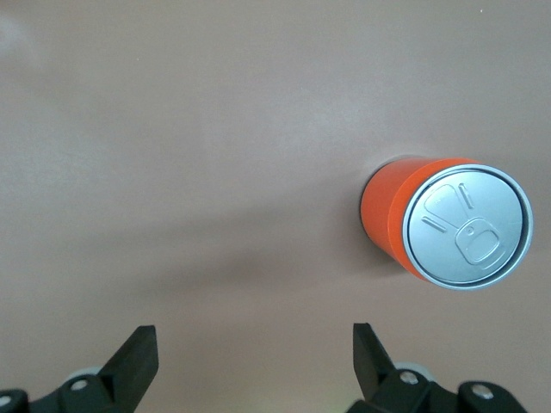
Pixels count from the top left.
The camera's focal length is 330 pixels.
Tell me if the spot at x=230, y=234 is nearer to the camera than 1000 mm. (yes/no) Yes.
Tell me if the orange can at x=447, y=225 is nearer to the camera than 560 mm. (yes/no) Yes.
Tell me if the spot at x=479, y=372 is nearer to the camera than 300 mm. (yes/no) No.
